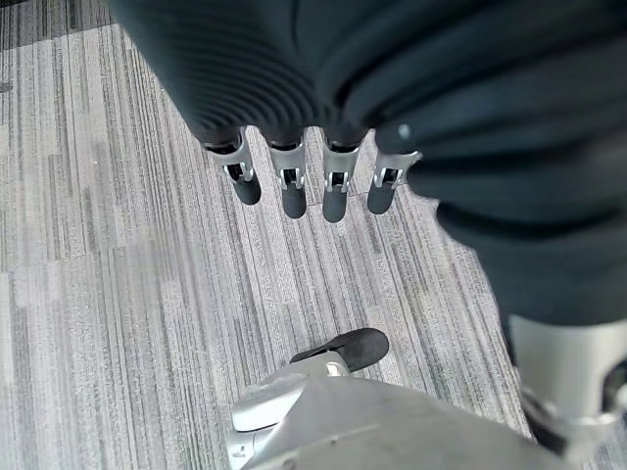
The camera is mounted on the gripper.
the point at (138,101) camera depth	58.5cm
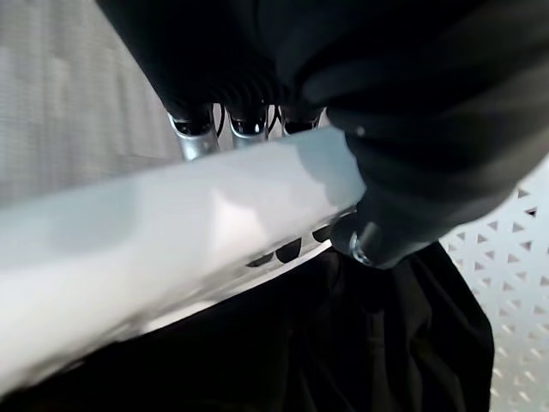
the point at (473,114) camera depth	4.9cm
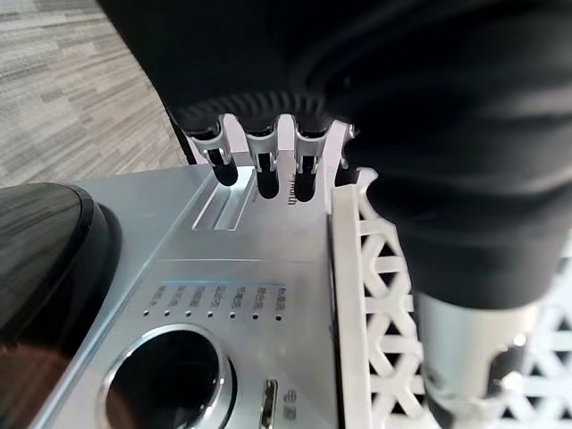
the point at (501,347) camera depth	6.3cm
